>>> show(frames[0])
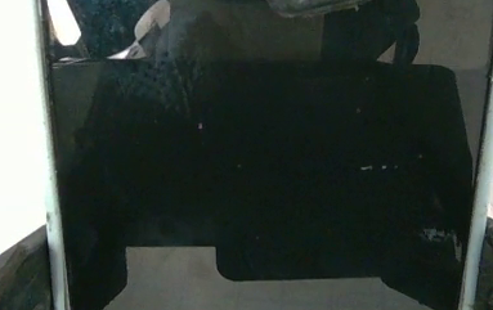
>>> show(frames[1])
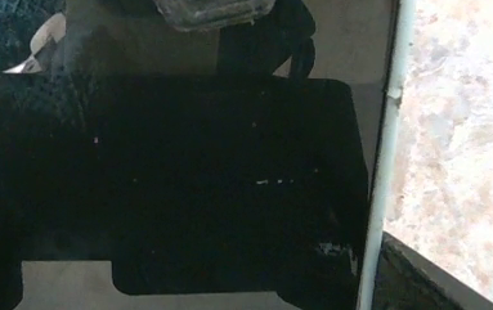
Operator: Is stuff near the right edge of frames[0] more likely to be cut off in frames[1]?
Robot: no
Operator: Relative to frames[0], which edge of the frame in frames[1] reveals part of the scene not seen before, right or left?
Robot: right
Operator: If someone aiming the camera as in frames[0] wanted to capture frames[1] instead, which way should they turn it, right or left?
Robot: right
